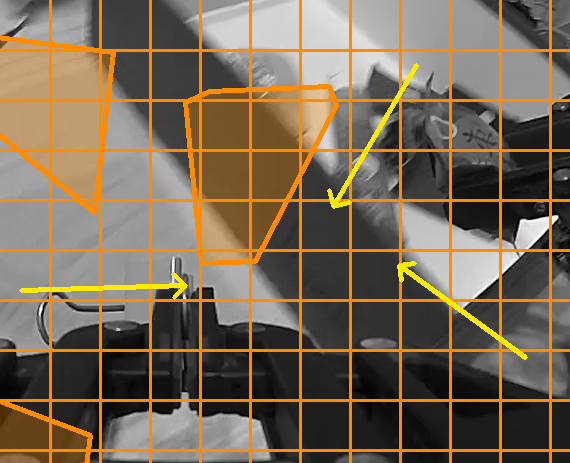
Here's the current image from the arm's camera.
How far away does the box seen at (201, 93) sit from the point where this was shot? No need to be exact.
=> 13in
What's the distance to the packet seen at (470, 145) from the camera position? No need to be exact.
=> 9in
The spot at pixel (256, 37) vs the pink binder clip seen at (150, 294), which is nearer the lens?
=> The pink binder clip seen at (150, 294)
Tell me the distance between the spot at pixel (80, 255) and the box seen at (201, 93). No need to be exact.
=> 5in
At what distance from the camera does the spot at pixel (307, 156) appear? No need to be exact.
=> 11in
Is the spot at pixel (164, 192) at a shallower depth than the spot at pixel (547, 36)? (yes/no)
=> Yes
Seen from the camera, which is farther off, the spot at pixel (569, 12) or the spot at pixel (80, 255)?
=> The spot at pixel (569, 12)
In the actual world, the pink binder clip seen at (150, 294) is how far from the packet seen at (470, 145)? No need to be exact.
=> 5in
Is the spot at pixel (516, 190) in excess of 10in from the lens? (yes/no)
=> No
